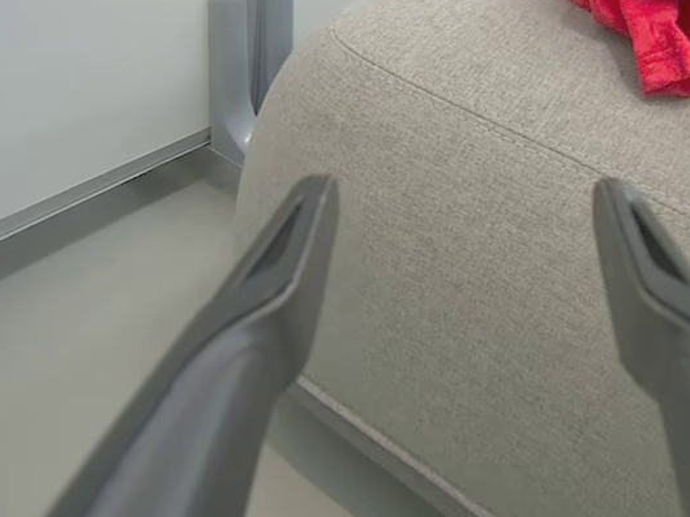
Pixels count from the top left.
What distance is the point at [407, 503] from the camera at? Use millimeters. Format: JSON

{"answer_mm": 505}

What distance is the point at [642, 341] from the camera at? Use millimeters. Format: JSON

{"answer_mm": 86}

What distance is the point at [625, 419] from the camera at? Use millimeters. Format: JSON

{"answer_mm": 276}

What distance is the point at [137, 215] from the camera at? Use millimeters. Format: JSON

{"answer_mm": 690}

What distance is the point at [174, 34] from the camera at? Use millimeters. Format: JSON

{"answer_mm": 581}

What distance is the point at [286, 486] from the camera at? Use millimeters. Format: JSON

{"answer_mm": 505}

